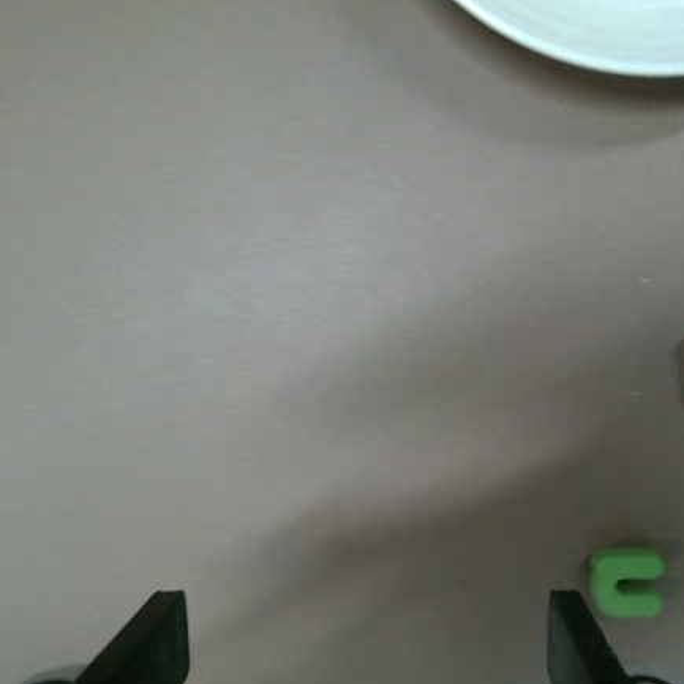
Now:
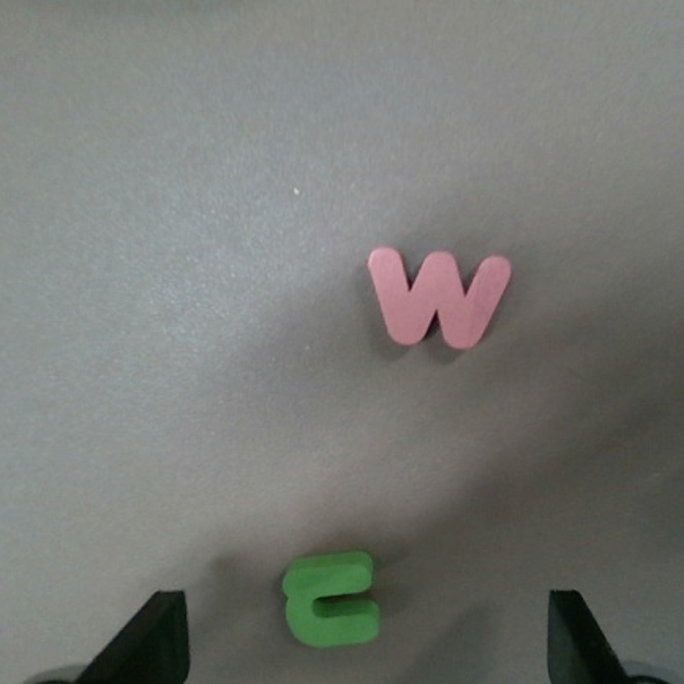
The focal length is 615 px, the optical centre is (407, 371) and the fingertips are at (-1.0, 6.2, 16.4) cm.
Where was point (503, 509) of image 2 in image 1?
out of view
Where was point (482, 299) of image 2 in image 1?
out of view
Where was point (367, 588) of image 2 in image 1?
[657, 576]
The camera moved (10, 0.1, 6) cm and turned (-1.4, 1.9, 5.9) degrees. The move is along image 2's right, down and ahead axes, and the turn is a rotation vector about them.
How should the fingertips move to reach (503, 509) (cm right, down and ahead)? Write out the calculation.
Match in image 1: out of view, so can't triangulate
Depth ≈ 16.9 cm
Right of the camera = (x − centre x) × depth ÷ focal length = (503 − 407) × 16.9 ÷ 615 = 2.6 cm
Down from the camera = (y − centre y) × depth ÷ focal length = (509 − 371) × 16.9 ÷ 615 = 3.8 cm
Offset = (right, down, depth) − fingertips = (2.6, 3.8, 16.9) − (-1.0, 6.2, 16.4) = (3.6, -2.4, 0.5) cm
Between the fingers? no
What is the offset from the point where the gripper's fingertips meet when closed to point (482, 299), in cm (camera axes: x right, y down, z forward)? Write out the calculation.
Match in image 1: out of view, so can't triangulate
Depth ≈ 15.4 cm
Right of the camera = (x − centre x) × depth ÷ focal length = (482 − 407) × 15.4 ÷ 615 = 1.9 cm
Down from the camera = (y − centre y) × depth ÷ focal length = (299 − 371) × 15.4 ÷ 615 = -1.8 cm
Offset = (right, down, depth) − fingertips = (1.9, -1.8, 15.4) − (-1.0, 6.2, 16.4) = (2.9, -8.0, -1.0) cm
Between the fingers? no
